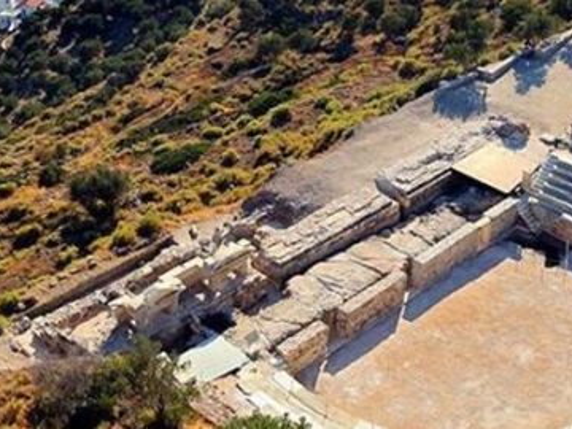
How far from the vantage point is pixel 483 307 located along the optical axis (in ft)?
107

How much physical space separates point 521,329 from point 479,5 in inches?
1032

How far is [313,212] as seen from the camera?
36.4 meters

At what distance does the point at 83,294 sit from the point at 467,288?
437 inches

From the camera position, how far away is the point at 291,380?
29.0m

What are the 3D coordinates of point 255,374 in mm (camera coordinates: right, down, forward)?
(-761, 3934, 29072)

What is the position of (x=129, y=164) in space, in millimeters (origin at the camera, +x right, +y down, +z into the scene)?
(-6120, -1958, 46225)

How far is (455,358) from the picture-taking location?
30.4 m

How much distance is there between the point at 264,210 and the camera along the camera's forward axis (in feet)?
123

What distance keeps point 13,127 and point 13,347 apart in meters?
35.4

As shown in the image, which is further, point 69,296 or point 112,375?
point 69,296

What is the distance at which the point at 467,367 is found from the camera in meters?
30.0

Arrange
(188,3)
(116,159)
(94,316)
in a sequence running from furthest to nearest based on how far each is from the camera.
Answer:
(188,3) > (116,159) > (94,316)

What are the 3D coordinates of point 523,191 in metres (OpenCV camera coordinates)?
(7.35, -0.71, 36.42)

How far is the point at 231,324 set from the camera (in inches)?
1237

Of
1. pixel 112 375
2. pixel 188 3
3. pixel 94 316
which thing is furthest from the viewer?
pixel 188 3

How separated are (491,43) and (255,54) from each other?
15.0 metres

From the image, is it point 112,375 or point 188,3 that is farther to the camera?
point 188,3

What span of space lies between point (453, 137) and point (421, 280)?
7865 mm

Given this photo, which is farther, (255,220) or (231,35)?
(231,35)

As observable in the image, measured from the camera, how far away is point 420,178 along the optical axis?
120 feet

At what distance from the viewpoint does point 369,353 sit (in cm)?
3095

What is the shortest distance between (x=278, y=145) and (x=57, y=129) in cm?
2012
